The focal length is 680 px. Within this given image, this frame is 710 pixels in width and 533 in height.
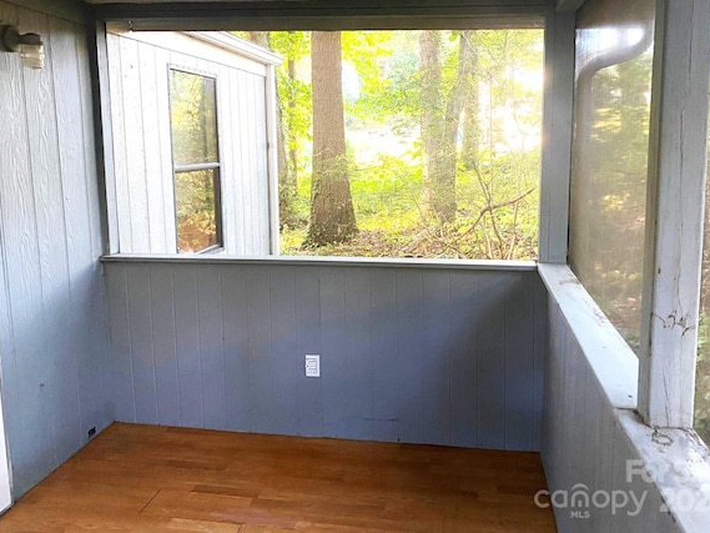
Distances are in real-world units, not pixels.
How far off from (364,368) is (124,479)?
1.26 m

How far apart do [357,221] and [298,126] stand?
1.61m

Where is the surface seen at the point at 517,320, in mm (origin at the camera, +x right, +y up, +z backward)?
(797, -264, -3351)

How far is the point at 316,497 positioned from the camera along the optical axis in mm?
2971

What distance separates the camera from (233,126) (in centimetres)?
556

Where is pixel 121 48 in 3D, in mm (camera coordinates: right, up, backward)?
(-1297, 1214, -3792)

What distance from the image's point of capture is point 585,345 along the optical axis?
2.09 m

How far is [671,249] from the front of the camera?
1.43 meters

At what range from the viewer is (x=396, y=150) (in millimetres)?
7308

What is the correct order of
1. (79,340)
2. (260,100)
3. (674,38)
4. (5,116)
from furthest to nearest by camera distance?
1. (260,100)
2. (79,340)
3. (5,116)
4. (674,38)

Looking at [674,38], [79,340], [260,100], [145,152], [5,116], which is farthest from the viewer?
[260,100]

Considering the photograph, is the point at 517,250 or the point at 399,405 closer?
the point at 399,405

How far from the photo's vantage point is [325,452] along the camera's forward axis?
11.2ft

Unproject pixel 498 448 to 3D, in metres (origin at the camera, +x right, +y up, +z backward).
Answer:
(0.72, -0.92, -3.44)

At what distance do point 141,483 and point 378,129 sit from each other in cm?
512

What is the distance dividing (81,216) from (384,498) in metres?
2.03

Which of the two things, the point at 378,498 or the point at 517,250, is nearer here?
the point at 378,498

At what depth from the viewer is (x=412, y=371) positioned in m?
3.47

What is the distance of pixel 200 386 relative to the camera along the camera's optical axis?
368cm

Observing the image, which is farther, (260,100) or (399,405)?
(260,100)

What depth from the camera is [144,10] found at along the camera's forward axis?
344 centimetres

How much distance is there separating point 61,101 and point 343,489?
2.24m

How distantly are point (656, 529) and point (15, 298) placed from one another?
2.65 m
